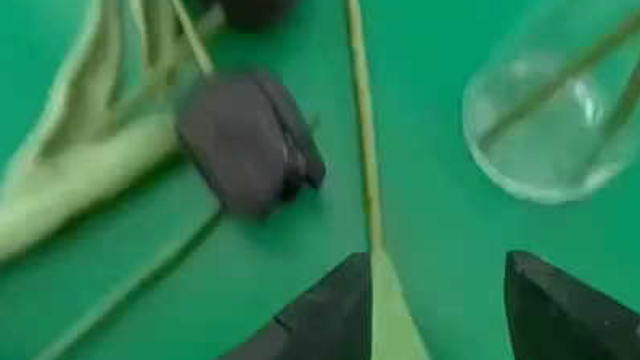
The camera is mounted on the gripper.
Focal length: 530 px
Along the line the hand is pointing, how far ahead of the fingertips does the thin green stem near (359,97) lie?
approximately 9.3cm
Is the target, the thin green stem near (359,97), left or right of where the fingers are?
left
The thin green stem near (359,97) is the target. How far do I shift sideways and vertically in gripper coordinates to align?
left by 2.0cm, up by 2.2cm
